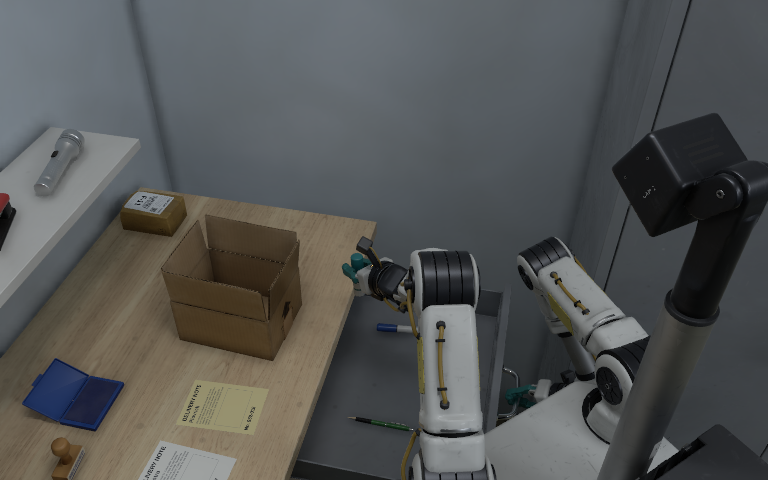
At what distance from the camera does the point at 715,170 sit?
640 millimetres

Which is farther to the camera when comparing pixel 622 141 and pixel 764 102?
pixel 622 141

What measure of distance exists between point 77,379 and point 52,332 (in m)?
0.166

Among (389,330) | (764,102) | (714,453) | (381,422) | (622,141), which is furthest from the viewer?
(389,330)

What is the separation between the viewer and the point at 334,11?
1605 mm

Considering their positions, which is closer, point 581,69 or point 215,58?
point 581,69

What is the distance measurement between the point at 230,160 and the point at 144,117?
246mm

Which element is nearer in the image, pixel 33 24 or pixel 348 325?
pixel 33 24

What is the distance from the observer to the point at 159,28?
1.730m

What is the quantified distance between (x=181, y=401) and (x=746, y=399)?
1.139m

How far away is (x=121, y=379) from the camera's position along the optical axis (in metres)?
1.388

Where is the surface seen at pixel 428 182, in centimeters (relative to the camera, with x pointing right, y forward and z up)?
(11.6, 184.9, 15.0)

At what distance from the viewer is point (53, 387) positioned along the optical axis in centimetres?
133.6

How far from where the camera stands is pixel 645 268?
131.0cm

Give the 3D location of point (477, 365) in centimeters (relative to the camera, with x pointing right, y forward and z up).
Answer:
(12.2, 93.1, -16.4)

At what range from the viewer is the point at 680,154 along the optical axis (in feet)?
2.092

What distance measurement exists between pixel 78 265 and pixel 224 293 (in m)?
0.512

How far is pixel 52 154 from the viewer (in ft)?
4.361

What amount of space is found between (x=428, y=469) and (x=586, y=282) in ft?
1.502

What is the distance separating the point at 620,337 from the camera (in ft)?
3.590

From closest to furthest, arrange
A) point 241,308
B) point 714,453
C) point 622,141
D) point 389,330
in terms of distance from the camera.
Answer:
1. point 714,453
2. point 622,141
3. point 241,308
4. point 389,330

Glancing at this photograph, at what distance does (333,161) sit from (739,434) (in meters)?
1.148

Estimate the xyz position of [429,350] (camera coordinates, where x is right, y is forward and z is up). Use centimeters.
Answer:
(5.9, 92.4, -14.4)
